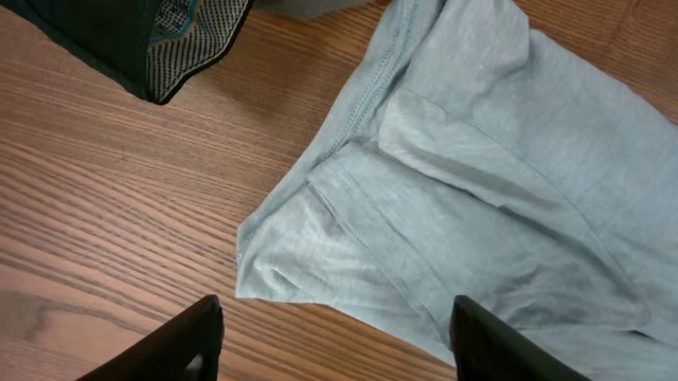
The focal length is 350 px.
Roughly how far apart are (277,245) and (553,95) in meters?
0.198

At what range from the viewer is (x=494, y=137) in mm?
214

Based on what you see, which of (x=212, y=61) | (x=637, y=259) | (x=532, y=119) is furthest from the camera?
(x=637, y=259)

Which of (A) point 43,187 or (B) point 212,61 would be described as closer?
(B) point 212,61

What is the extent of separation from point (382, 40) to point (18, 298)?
1.036 ft

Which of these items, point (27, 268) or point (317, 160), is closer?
point (317, 160)

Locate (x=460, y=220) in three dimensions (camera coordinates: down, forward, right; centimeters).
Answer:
(1.9, 22.7, 7.9)

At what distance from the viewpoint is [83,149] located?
0.223 m

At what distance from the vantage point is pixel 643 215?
8.79 inches

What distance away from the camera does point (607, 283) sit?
23.5 cm

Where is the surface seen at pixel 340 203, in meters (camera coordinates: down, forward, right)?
(0.008, 0.224, 0.000)

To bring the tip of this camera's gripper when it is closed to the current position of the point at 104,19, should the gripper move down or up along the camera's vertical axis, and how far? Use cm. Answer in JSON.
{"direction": "up", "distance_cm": 9.1}

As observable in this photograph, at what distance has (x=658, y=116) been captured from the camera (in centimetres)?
20.8

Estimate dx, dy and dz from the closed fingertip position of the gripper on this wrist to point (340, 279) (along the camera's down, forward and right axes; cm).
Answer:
(2.8, 14.4, 0.1)

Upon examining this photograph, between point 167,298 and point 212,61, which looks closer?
point 212,61

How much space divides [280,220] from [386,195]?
7.1 cm

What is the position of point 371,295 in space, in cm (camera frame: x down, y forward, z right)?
(7.3, 24.2, 2.2)

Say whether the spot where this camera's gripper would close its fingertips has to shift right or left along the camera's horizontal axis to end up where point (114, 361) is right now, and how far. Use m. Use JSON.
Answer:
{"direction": "left", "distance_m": 0.039}

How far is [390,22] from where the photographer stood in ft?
0.655

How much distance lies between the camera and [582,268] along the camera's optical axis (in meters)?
0.233

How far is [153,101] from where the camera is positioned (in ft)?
0.425

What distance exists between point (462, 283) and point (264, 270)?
137mm

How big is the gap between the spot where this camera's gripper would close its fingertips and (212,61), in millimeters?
117

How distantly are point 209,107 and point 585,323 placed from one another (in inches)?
11.71

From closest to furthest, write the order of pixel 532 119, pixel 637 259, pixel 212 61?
pixel 212 61
pixel 532 119
pixel 637 259

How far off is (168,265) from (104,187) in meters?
0.067

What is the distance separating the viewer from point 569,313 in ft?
0.793
